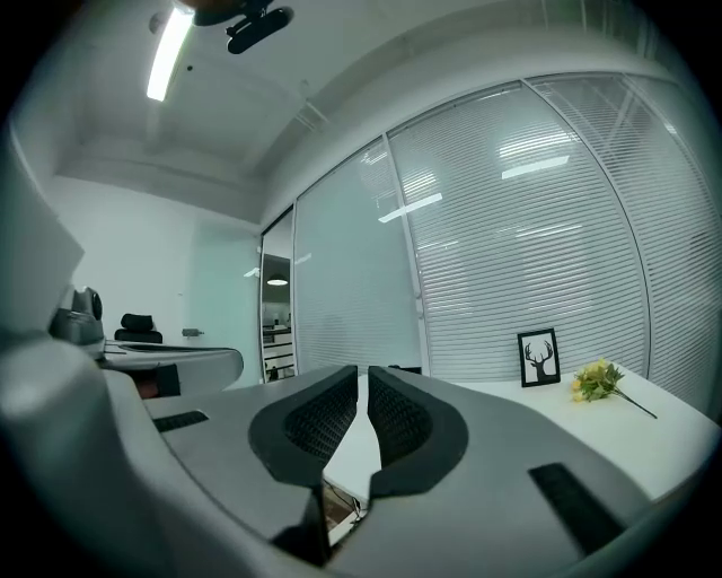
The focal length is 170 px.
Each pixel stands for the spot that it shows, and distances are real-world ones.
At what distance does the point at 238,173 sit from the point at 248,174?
0.172 m

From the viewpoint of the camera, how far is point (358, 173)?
1.168 metres

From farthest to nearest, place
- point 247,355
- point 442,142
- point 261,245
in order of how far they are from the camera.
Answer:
point 261,245 > point 247,355 > point 442,142

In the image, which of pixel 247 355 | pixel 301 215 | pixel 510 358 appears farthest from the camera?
pixel 247 355

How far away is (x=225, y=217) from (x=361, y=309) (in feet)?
7.891

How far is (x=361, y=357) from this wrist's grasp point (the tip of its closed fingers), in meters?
0.978

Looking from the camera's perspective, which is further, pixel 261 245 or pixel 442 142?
pixel 261 245

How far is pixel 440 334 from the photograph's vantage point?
748 mm

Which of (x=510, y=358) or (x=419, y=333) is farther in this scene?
(x=419, y=333)

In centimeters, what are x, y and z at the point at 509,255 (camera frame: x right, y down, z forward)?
(62.9, -12.6, 59.7)

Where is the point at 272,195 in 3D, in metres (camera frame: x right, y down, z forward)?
(-1.327, -1.307, 2.162)

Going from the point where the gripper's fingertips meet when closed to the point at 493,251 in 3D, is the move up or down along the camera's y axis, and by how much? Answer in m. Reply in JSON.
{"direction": "up", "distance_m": 0.203}

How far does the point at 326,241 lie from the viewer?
4.233 ft

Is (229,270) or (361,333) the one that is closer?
(361,333)

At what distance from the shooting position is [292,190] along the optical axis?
5.811ft

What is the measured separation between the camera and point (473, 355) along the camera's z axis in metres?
0.648

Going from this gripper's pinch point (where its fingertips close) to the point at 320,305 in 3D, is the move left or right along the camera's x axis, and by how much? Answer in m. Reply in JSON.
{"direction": "left", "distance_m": 0.311}

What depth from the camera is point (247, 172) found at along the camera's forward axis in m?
2.181

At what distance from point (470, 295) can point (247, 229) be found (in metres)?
2.727

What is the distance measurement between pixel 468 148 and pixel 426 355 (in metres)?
1.123

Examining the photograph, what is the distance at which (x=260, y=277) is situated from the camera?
215.1cm

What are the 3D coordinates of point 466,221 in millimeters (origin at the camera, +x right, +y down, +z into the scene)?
(494, -303, 717)

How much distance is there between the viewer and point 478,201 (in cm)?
68.1

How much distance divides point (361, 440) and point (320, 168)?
6.536 feet

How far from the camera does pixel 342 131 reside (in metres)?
1.355

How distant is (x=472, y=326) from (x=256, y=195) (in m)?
3.210

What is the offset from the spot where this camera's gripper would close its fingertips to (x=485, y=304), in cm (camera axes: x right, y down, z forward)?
(53.8, 3.0, 53.9)
